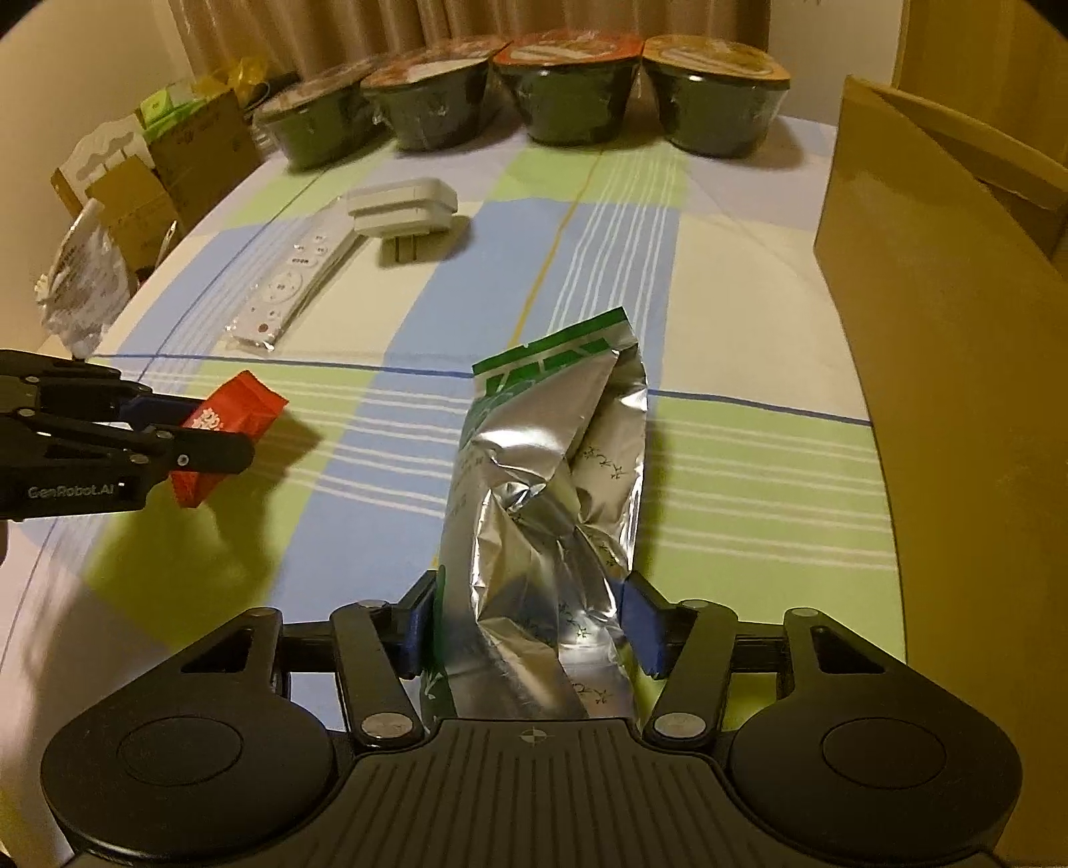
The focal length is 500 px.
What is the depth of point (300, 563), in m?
0.194
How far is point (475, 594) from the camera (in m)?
0.114
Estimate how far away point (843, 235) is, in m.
0.216
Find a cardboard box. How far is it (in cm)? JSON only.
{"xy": [906, 300], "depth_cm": 15.4}
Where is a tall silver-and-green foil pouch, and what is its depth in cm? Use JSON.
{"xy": [539, 531], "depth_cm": 12.1}
